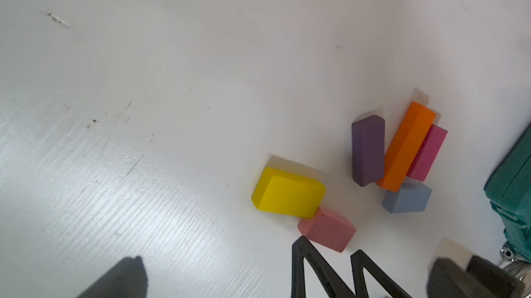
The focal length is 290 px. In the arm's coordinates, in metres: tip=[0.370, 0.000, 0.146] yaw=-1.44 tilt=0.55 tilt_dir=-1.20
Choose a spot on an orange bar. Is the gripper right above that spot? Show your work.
Orange bar: pixel (412, 131)
Spot straight below the gripper: (189, 126)
Gap right in the image ≈ 0.209 m
Gap up in the image ≈ -0.043 m
Image right, in the arm's axes = (cos(yaw), sin(yaw)) = (cos(-1.44), sin(-1.44)) = (0.130, -0.991)
Image up, in the arm's axes = (-sin(yaw), cos(yaw)) = (0.991, 0.130)
Move = gap right × image right + gap up × image up = 0.209 × (0.130, -0.991) + (-0.043) × (0.991, 0.130) = (-0.015, -0.213) m
Target = tip + move = (0.370, 0.000) + (-0.015, -0.213) = (0.355, -0.213) m
Distance to move = √((-0.015)² + (-0.213)²) = 0.214 m
Lined up (within 0.02 m)? 0.214 ≥ 0.02, so no
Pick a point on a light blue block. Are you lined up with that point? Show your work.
Light blue block: pixel (409, 200)
Spot straight below the gripper: (189, 126)
Gap right in the image ≈ 0.223 m
Gap up in the image ≈ -0.125 m
Image right, in the arm's axes = (cos(yaw), sin(yaw)) = (cos(-1.44), sin(-1.44)) = (0.130, -0.991)
Image up, in the arm's axes = (-sin(yaw), cos(yaw)) = (0.991, 0.130)
Move = gap right × image right + gap up × image up = 0.223 × (0.130, -0.991) + (-0.125) × (0.991, 0.130) = (-0.095, -0.237) m
Target = tip + move = (0.370, 0.000) + (-0.095, -0.237) = (0.275, -0.237) m
Distance to move = √((-0.095)² + (-0.237)²) = 0.255 m
Lined up (within 0.02 m)? 0.255 ≥ 0.02, so no
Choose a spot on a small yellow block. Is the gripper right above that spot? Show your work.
Small yellow block: pixel (286, 192)
Spot straight below the gripper: (189, 126)
Gap right in the image ≈ 0.067 m
Gap up in the image ≈ -0.064 m
Image right, in the arm's axes = (cos(yaw), sin(yaw)) = (cos(-1.44), sin(-1.44)) = (0.130, -0.991)
Image up, in the arm's axes = (-sin(yaw), cos(yaw)) = (0.991, 0.130)
Move = gap right × image right + gap up × image up = 0.067 × (0.130, -0.991) + (-0.064) × (0.991, 0.130) = (-0.055, -0.075) m
Target = tip + move = (0.370, 0.000) + (-0.055, -0.075) = (0.315, -0.075) m
Distance to move = √((-0.055)² + (-0.075)²) = 0.093 m
Lined up (within 0.02 m)? 0.093 ≥ 0.02, so no
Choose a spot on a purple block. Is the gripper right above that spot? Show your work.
Purple block: pixel (369, 128)
Spot straight below the gripper: (189, 126)
Gap right in the image ≈ 0.152 m
Gap up in the image ≈ -0.028 m
Image right, in the arm's axes = (cos(yaw), sin(yaw)) = (cos(-1.44), sin(-1.44)) = (0.130, -0.991)
Image up, in the arm's axes = (-sin(yaw), cos(yaw)) = (0.991, 0.130)
Move = gap right × image right + gap up × image up = 0.152 × (0.130, -0.991) + (-0.028) × (0.991, 0.130) = (-0.008, -0.154) m
Target = tip + move = (0.370, 0.000) + (-0.008, -0.154) = (0.362, -0.154) m
Distance to move = √((-0.008)² + (-0.154)²) = 0.154 m
Lined up (within 0.02 m)? 0.154 ≥ 0.02, so no
